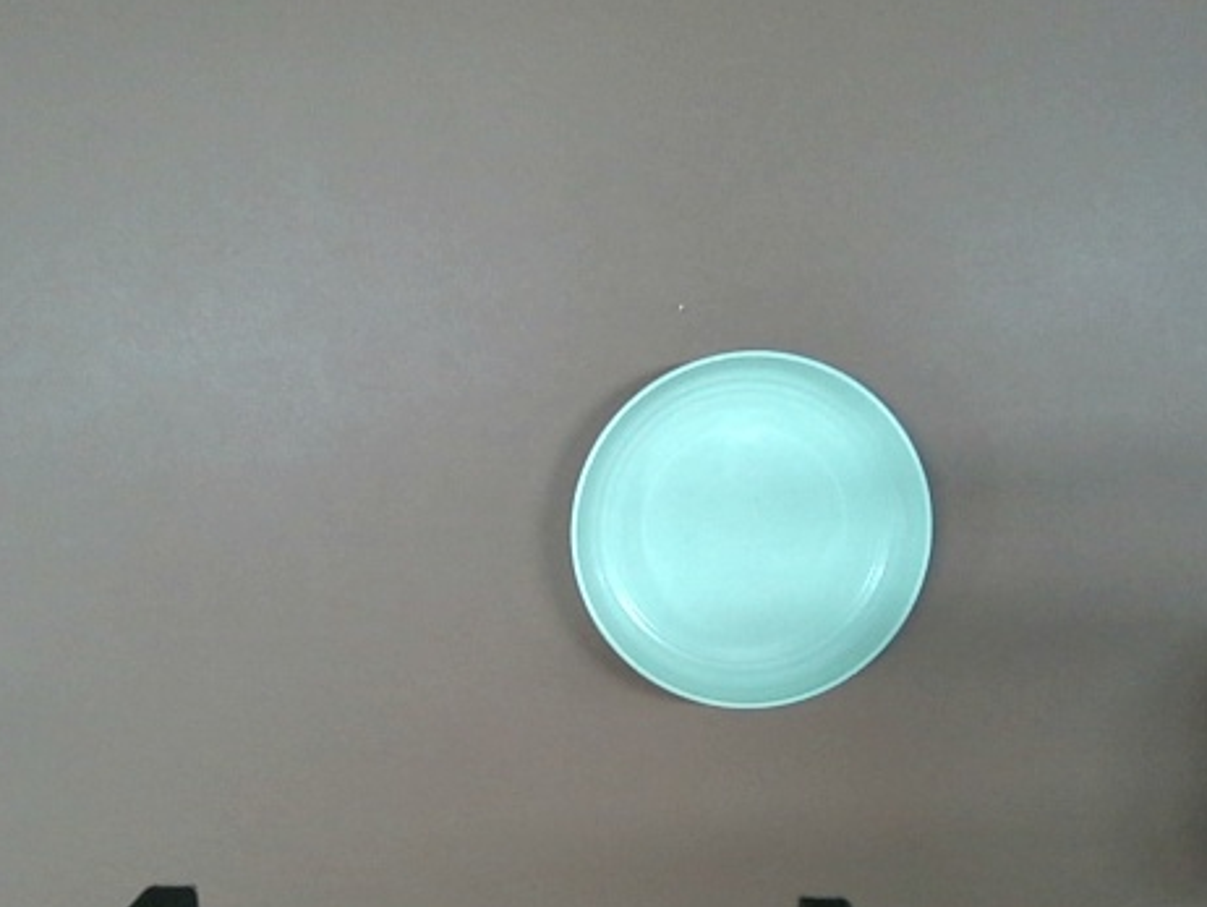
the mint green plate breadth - 18.5cm
